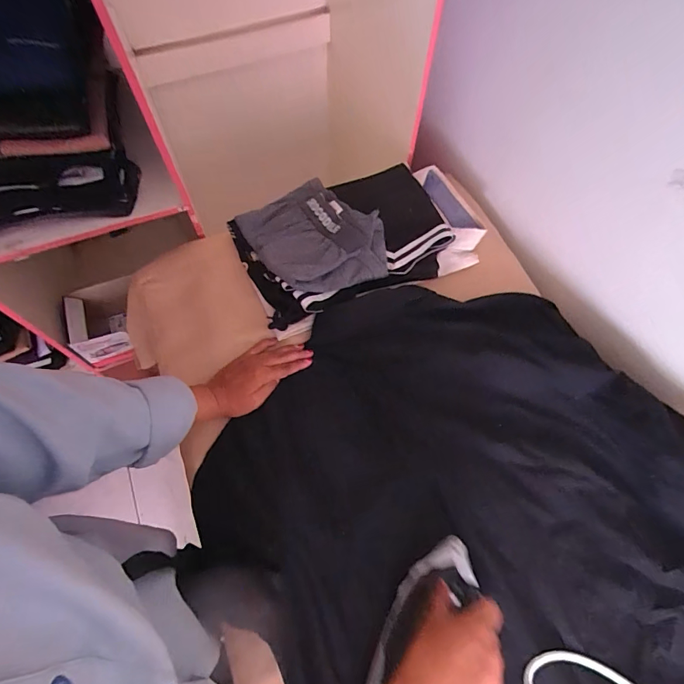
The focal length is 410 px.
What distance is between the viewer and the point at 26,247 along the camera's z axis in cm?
61.8

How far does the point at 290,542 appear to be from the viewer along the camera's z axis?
1.707ft

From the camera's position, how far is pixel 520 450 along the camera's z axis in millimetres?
540

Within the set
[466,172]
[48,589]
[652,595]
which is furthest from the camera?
[466,172]

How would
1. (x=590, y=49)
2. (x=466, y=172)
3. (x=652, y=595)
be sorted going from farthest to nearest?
(x=466, y=172) > (x=590, y=49) > (x=652, y=595)

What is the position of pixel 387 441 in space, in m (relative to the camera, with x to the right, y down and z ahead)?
(0.062, 0.136, 0.560)

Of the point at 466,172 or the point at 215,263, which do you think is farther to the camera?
the point at 466,172

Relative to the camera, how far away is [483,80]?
26.89 inches

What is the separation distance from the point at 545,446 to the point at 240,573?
42.1 cm

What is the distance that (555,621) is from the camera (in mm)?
470

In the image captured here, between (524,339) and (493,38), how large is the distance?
1.505ft

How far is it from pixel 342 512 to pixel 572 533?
287 millimetres

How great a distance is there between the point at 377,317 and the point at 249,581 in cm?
38.4

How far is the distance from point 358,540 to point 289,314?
12.43 inches

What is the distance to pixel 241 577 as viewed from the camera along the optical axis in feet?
1.632

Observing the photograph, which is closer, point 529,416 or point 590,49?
point 529,416

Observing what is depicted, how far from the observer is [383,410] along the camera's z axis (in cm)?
57.3

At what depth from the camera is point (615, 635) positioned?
461 millimetres

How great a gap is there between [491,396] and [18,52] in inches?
27.35

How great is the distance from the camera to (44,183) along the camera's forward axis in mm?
556

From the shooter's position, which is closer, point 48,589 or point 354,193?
point 48,589

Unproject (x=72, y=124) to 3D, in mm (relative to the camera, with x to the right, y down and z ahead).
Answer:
(-324, -262, 493)

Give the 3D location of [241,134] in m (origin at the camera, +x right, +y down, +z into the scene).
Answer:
(-0.288, -0.592, 1.169)
